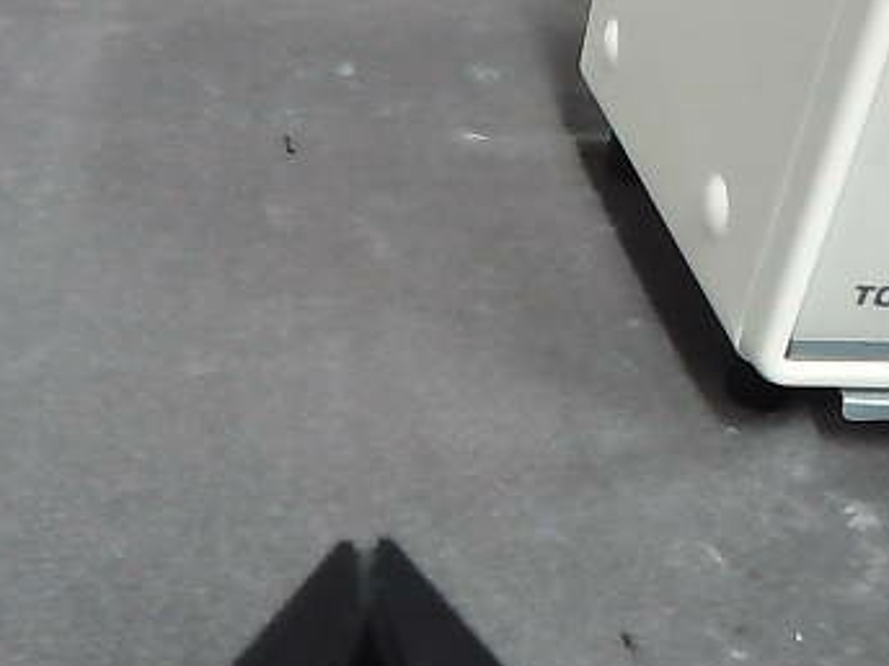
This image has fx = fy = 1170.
Lateral shift needed to align the end effector with the oven at x=867, y=29 (inches)? A rough figure will do. Probably 4 inches right.
depth of the oven at x=867, y=29
Use inches. A rough figure will do. I'd say 10 inches.
